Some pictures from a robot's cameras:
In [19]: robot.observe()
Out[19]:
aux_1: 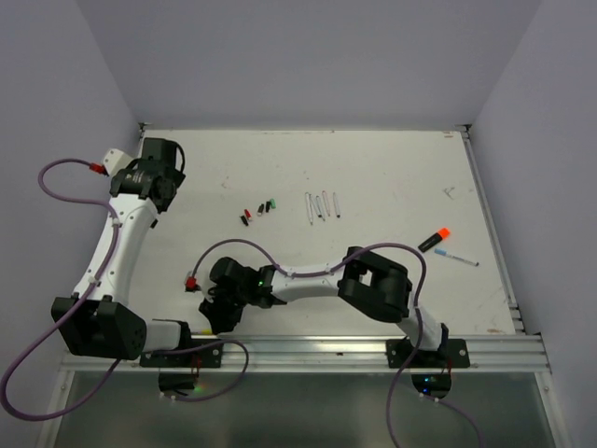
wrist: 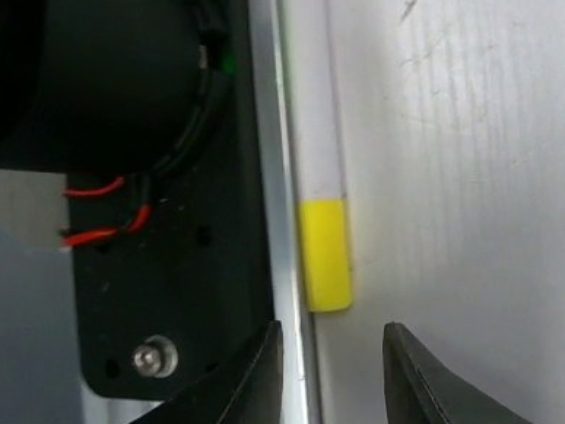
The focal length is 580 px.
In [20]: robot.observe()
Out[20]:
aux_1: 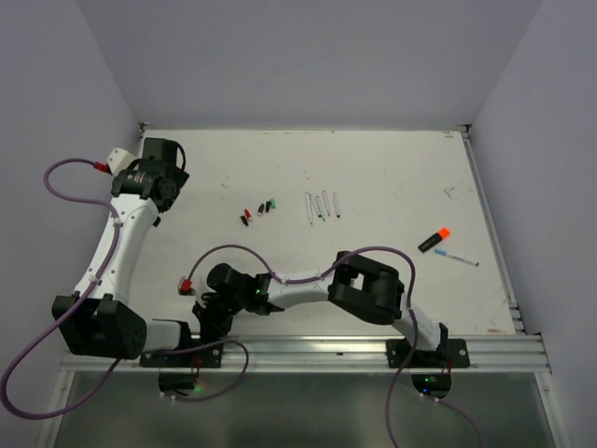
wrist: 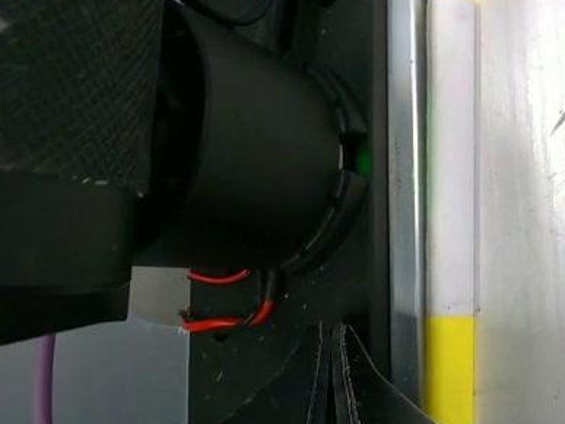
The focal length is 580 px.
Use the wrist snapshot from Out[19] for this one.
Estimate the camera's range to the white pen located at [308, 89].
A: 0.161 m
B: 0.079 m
A
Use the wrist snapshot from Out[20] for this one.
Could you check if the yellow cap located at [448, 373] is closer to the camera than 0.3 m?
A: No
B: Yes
B
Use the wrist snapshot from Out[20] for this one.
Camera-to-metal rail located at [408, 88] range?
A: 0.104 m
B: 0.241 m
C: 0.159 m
C
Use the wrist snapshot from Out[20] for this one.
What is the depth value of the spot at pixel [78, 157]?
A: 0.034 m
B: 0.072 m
B
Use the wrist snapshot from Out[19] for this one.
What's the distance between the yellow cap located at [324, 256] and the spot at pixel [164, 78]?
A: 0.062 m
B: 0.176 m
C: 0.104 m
A
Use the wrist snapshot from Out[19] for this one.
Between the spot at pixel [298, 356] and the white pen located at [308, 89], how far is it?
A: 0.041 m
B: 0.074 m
B
